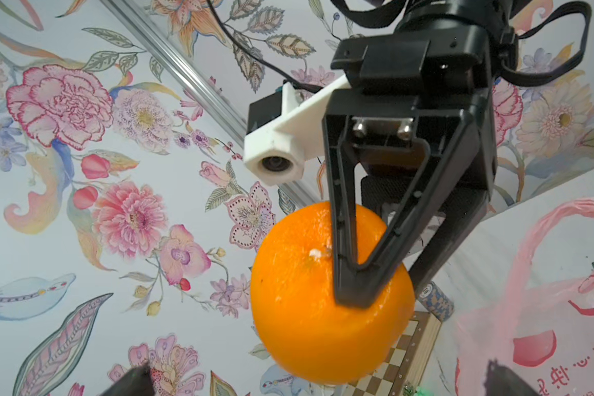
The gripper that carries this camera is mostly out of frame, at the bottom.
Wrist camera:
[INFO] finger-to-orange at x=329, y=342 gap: 4.4 cm
